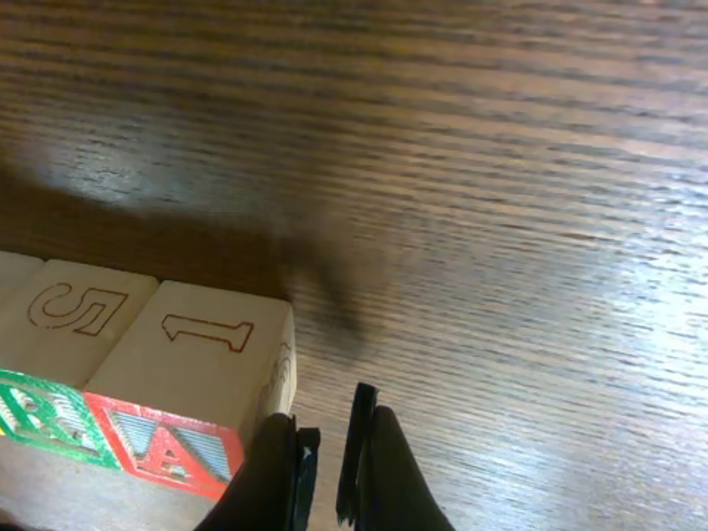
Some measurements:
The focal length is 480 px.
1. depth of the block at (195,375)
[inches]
3.3 in.
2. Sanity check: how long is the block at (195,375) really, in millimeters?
44 mm.
